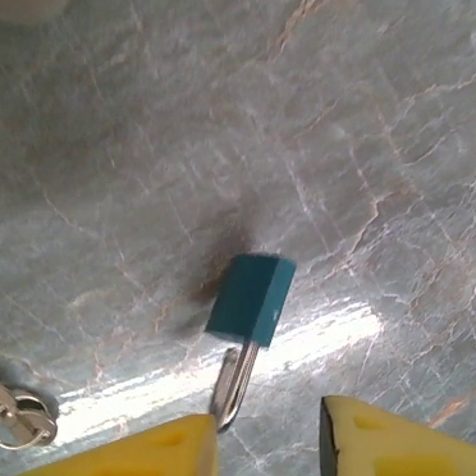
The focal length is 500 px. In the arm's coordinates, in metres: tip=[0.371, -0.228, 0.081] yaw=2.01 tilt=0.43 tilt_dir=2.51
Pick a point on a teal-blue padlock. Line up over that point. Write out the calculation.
Teal-blue padlock: at (250, 301)
Going straight down, the gripper lands at: (185, 304)
Offset right in the image ≈ 0.014 m
Offset up in the image ≈ 0.006 m
Image right, in the arm's axes = (cos(yaw), sin(yaw)) = (cos(2.01), sin(2.01)) = (-0.425, 0.905)
Image up, in the arm's axes = (-sin(yaw), cos(yaw)) = (-0.905, -0.425)
Move = offset right × image right + offset up × image up = 0.014 × (-0.425, 0.905) + 0.006 × (-0.905, -0.425) = (-0.011, 0.010) m
Goal = tip + move = (0.371, -0.228) + (-0.011, 0.010) = (0.360, -0.218) m
Length of the move = √((-0.011)² + 0.010²) = 0.015 m
Lined up already (within 0.02 m)? 0.015 < 0.02, so yes
